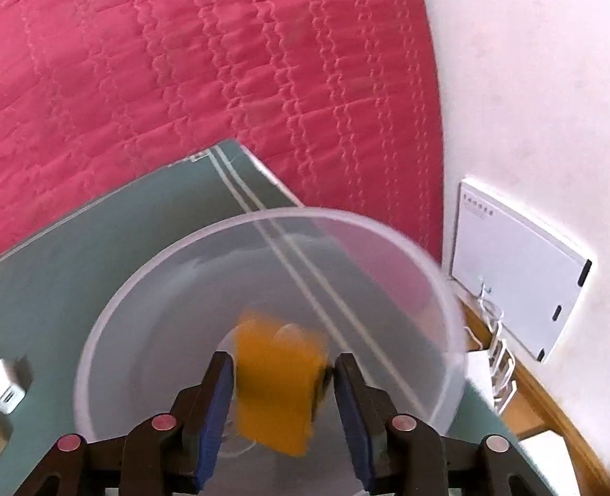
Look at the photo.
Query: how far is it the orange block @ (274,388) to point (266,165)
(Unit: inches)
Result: 21.3 in
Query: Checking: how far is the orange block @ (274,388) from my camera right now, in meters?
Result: 0.105 m
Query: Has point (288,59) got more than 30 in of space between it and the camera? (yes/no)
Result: no
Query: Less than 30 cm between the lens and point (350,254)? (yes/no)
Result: yes
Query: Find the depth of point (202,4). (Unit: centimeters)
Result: 41.8 cm
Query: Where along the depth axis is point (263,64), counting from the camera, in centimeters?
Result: 51.3 cm
